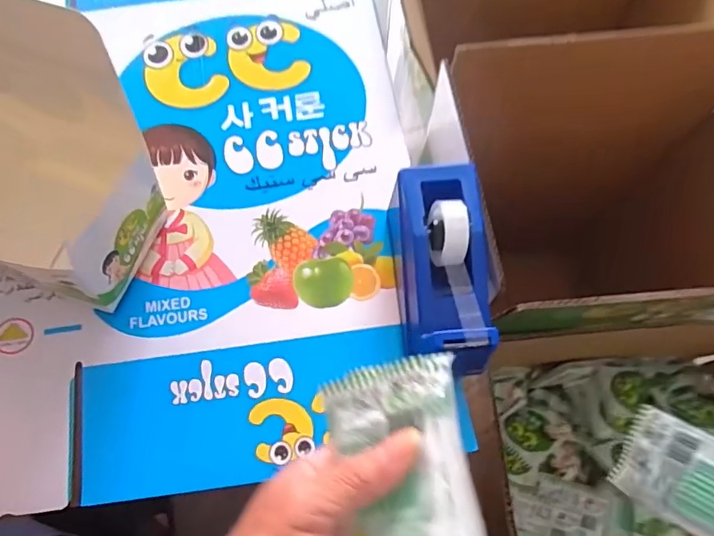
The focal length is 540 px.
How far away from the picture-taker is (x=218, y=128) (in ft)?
1.696

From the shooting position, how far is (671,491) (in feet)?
1.233

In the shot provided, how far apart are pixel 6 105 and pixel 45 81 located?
0.068 metres

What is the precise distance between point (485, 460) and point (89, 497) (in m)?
0.318

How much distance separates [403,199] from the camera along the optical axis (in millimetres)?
427

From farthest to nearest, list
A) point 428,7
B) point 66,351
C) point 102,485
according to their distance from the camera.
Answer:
point 428,7
point 66,351
point 102,485

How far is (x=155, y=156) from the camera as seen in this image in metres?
0.496

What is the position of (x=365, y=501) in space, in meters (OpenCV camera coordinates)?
(0.003, 0.109, 0.243)

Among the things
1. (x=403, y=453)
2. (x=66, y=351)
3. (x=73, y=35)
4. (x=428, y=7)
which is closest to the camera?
(x=403, y=453)

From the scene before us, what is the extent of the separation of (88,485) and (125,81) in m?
0.378

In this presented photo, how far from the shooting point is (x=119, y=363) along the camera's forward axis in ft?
1.361

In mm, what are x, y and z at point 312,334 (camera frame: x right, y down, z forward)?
(-38, 56, 442)

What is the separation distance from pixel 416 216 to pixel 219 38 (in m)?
0.303

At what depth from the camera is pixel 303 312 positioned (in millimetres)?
445

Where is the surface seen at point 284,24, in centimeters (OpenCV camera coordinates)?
(-7.6, -24.2, 57.1)

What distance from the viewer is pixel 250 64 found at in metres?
0.550

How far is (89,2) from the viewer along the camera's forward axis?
1.898 ft

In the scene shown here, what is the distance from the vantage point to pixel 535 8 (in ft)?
2.455

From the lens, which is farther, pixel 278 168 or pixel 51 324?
pixel 278 168

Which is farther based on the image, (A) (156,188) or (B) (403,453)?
(A) (156,188)

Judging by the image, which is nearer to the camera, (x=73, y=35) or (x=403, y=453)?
(x=403, y=453)

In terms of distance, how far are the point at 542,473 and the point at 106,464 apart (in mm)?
453

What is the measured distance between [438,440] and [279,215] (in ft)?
0.925
